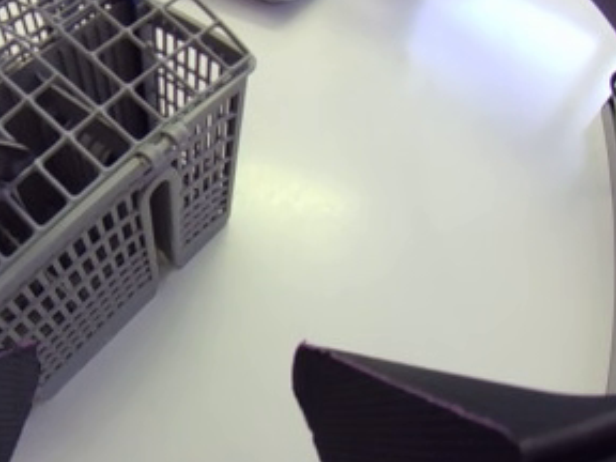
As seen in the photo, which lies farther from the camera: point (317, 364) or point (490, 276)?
point (490, 276)
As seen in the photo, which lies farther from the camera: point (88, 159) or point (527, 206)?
point (527, 206)
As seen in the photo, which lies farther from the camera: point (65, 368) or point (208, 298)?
point (208, 298)
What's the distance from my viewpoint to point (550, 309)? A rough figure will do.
12 inches
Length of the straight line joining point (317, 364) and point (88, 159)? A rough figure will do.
4 inches
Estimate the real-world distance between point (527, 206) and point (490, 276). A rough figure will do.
3 inches
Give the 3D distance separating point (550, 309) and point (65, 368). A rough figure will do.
12 inches
